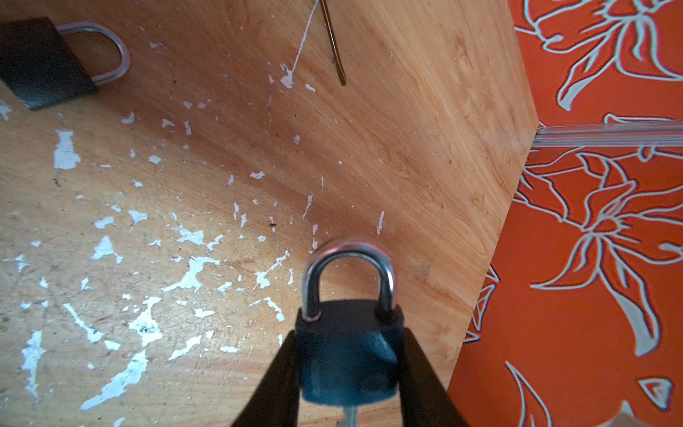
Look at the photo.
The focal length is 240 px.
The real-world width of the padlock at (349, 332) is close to 3.7 cm.
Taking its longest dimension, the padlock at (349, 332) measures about 5.6 cm.
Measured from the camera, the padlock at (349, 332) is 7.9 cm away.
